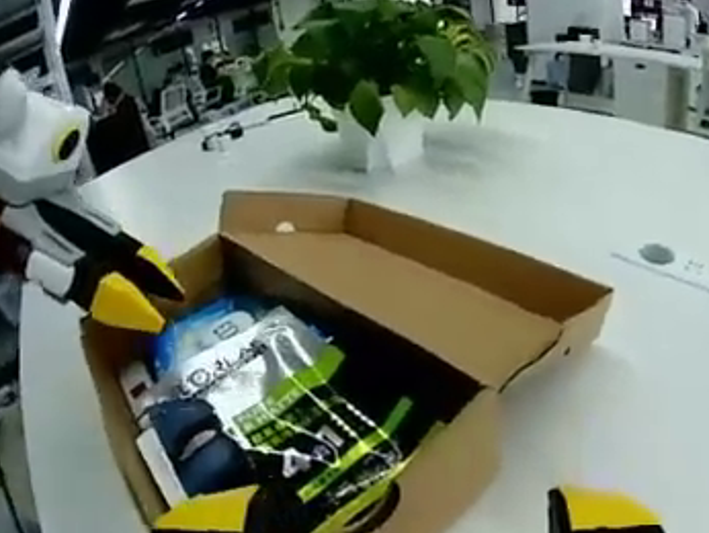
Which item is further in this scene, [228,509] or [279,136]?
[279,136]

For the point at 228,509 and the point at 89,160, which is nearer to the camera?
the point at 228,509

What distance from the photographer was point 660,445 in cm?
20.5

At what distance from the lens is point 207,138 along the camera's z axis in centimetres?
116.3

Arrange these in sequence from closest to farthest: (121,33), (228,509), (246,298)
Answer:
1. (228,509)
2. (246,298)
3. (121,33)

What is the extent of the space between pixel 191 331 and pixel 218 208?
40.5 cm

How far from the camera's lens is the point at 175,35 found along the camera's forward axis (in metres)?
5.438

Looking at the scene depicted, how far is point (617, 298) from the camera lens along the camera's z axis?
1.091ft

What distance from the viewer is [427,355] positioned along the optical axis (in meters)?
0.206

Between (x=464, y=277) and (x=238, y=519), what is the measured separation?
0.309 metres

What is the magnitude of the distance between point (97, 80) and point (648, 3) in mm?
7637

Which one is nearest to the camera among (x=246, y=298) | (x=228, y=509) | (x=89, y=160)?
(x=228, y=509)

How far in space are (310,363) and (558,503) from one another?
180mm

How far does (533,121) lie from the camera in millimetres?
836

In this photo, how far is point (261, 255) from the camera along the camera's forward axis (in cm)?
32.9

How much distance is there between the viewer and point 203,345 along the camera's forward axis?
0.335 m

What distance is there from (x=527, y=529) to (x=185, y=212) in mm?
731

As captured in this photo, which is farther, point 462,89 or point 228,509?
point 462,89

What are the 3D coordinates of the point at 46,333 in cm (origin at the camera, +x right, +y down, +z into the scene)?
(-44.4, 8.1, 49.7)

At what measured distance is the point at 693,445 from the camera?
195mm

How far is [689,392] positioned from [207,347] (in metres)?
0.370

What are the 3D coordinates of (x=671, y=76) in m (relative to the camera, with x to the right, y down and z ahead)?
(2.052, -1.351, 2.122)

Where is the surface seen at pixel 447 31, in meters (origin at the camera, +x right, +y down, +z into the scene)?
(0.129, -0.358, 0.575)
